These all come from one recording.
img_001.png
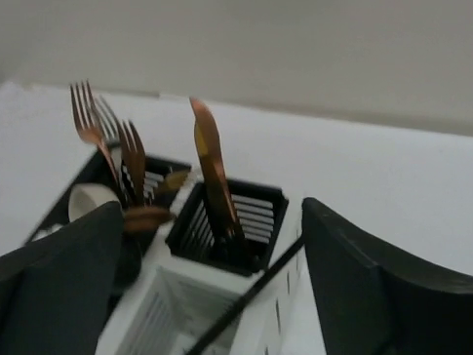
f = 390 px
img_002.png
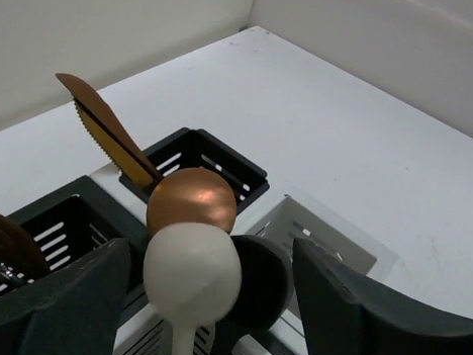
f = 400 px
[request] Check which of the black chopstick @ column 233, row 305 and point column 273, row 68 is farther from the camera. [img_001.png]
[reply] point column 273, row 68
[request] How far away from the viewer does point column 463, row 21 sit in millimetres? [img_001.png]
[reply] about 415 mm
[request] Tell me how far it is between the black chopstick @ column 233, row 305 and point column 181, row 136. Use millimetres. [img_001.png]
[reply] about 344 mm
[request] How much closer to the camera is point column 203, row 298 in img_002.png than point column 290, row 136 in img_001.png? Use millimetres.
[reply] 376 mm
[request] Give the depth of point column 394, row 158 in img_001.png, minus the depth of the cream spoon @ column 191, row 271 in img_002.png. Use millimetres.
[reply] 334 mm
